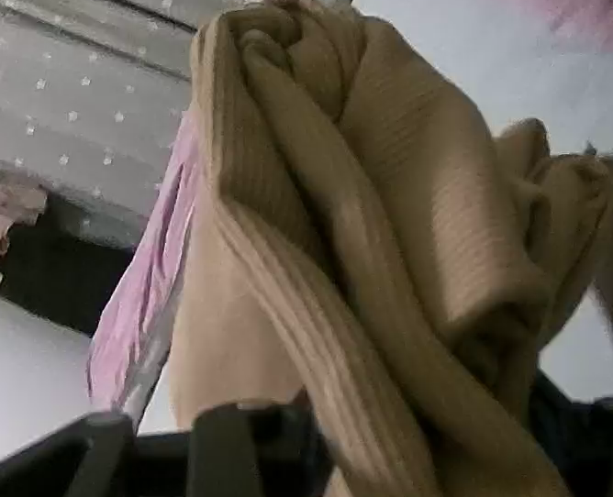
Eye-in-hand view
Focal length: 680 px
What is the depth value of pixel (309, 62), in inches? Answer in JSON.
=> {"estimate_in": 4.9}
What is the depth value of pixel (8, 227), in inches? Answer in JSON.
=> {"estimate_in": 109.3}
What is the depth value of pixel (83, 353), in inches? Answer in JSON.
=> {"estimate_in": 121.5}
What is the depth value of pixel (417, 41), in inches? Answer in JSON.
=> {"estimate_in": 27.6}
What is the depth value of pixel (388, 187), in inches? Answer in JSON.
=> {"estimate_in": 4.5}
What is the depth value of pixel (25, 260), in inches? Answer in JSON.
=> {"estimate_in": 113.6}
